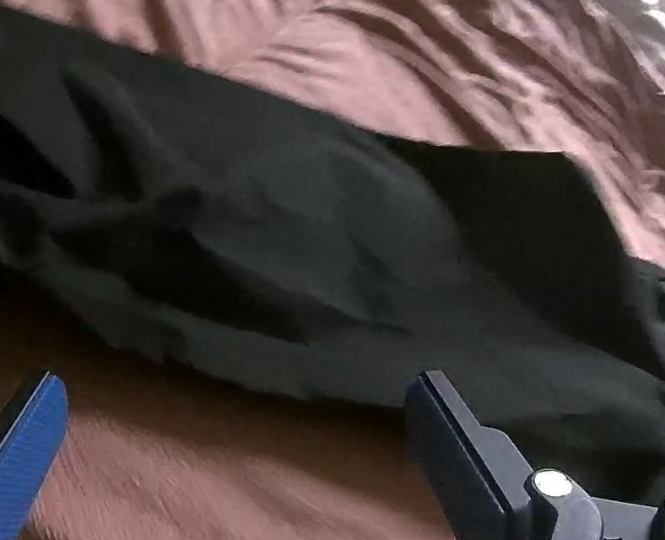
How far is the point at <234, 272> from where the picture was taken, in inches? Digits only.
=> 5.9
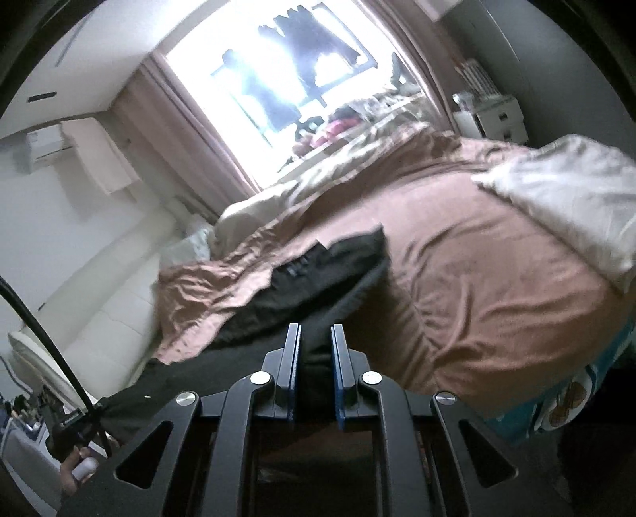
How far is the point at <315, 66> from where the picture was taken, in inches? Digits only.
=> 64.8
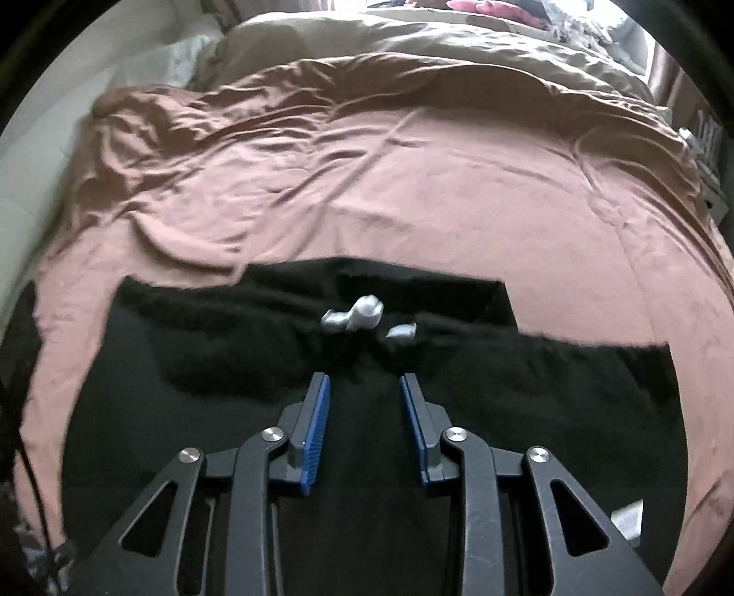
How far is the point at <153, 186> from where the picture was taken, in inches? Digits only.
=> 16.2
